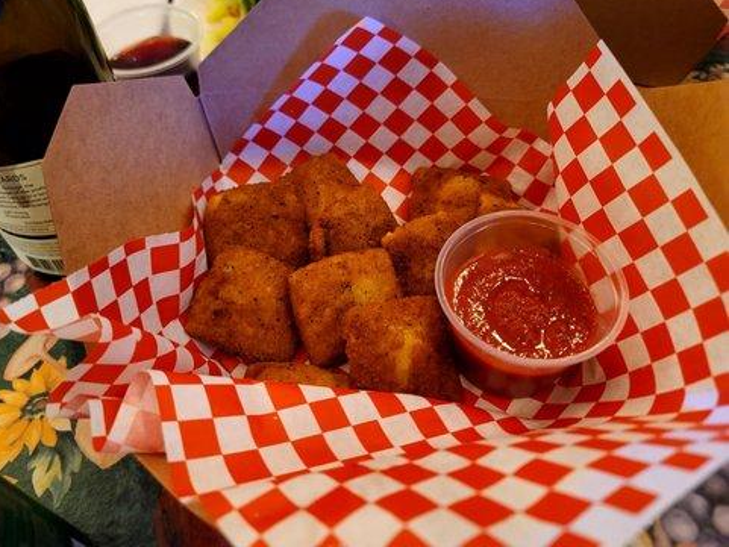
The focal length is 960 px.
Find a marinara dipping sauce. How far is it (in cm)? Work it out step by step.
Pixel: (528, 299)
Edges: (435, 279), (625, 320)
Apparent size = √((625 − 435)² + (320 − 279)²) = 194 px
Real size ≈ 7.3 cm
Distance from the camera = focal length × real size ÷ apparent size = 960 × 7.3 ÷ 194 = 36.1 cm
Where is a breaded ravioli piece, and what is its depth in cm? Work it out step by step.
Pixel: (402, 349)
Edges: (346, 317), (459, 382)
Apparent size = √((459 − 346)² + (382 − 317)²) = 130 px
Real size ≈ 4.9 cm
Distance from the camera = focal length × real size ÷ apparent size = 960 × 4.9 ÷ 130 = 36.2 cm
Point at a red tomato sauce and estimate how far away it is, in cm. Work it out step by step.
Pixel: (525, 303)
Edges: (455, 278), (593, 328)
Apparent size = √((593 − 455)² + (328 − 278)²) = 147 px
Real size ≈ 5.5 cm
Distance from the camera = focal length × real size ÷ apparent size = 960 × 5.5 ÷ 147 = 35.9 cm
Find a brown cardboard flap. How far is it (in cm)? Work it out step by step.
Pixel: (125, 164)
Edges: (62, 255), (184, 81)
Apparent size = √((184 − 62)² + (255 − 81)²) = 213 px
Real size ≈ 8.1 cm
Distance from the camera = focal length × real size ÷ apparent size = 960 × 8.1 ÷ 213 = 36.5 cm
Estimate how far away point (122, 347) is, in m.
0.334
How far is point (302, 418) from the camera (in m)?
0.325
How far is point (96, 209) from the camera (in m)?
0.355
